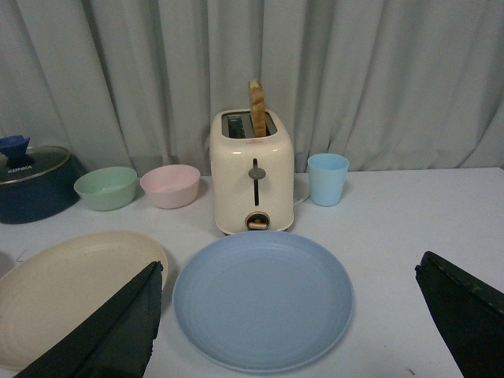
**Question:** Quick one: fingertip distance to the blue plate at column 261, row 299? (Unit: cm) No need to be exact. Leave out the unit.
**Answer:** 33

